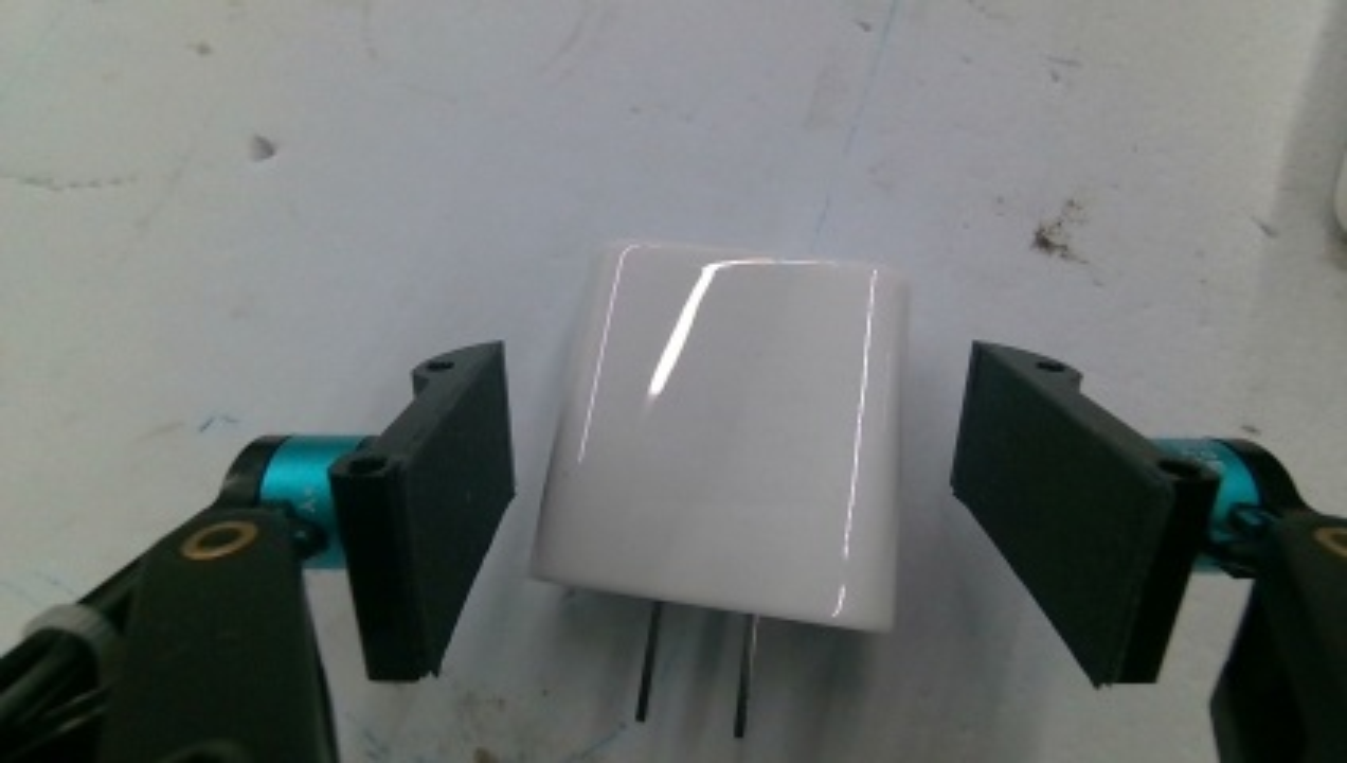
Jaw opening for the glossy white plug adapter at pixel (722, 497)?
1.8 inches
